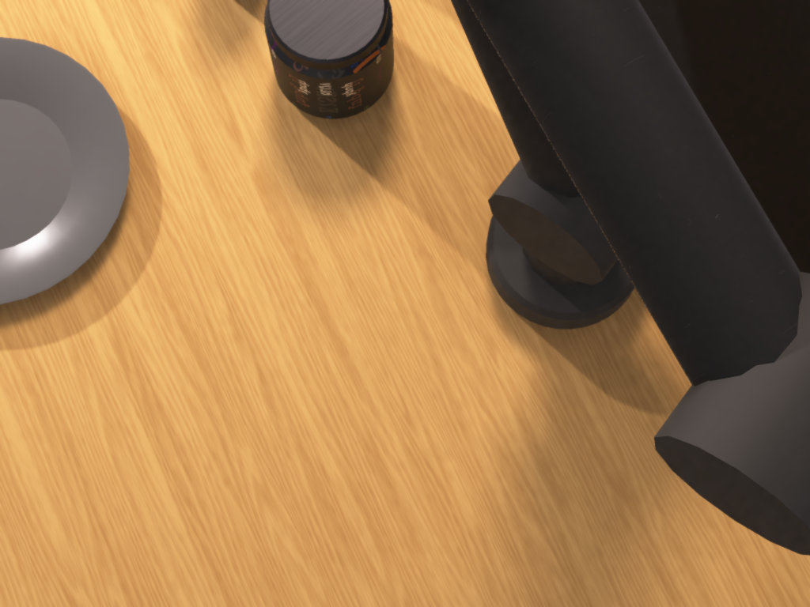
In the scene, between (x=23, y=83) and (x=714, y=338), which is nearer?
(x=714, y=338)

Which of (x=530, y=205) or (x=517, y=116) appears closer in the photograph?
(x=517, y=116)

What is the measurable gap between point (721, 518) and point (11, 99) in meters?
0.593

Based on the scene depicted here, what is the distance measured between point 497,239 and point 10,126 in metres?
0.368

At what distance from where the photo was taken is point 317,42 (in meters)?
0.998

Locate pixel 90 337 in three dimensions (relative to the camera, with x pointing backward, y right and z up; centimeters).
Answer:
(-105.1, -22.3, -2.4)

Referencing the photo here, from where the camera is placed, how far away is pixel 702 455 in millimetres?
621

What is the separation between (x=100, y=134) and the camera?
107.6 centimetres

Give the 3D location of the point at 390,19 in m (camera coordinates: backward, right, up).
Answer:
(-1.023, -0.010, 0.196)

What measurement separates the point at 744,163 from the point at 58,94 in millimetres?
854

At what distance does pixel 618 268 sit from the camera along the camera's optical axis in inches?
40.36

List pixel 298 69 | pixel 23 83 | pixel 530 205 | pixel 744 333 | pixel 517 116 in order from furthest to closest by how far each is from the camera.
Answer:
pixel 23 83, pixel 298 69, pixel 530 205, pixel 517 116, pixel 744 333

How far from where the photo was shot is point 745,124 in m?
1.605

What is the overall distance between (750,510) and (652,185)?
0.149m

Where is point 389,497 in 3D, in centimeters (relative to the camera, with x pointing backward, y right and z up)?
(-102.1, -1.1, -13.4)

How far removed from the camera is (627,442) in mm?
1030

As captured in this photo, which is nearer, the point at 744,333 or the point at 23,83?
the point at 744,333

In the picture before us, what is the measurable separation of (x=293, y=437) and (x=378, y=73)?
0.862 feet

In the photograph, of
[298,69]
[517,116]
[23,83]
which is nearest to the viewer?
[517,116]

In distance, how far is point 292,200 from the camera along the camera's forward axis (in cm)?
107.6

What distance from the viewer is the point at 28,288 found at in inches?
41.11

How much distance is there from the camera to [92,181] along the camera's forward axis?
3.507 ft

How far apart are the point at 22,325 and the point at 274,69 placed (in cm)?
25.6
